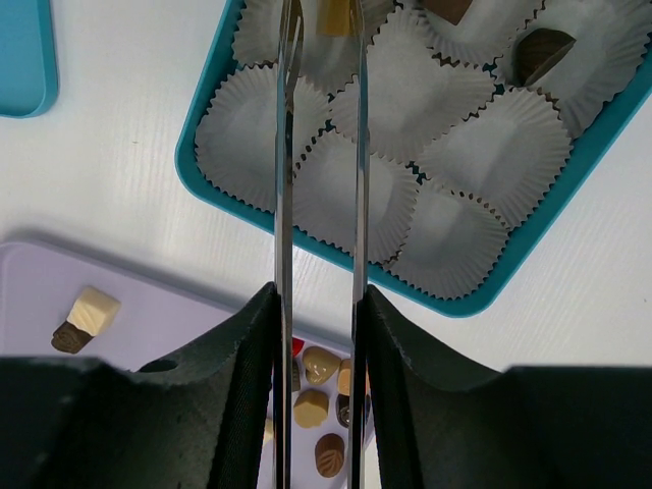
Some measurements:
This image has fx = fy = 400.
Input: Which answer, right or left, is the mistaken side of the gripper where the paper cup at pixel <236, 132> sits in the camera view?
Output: right
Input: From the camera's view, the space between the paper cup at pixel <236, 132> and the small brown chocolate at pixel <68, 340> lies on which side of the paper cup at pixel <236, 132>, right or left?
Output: left
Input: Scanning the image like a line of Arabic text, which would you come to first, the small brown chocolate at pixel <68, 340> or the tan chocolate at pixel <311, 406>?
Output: the tan chocolate
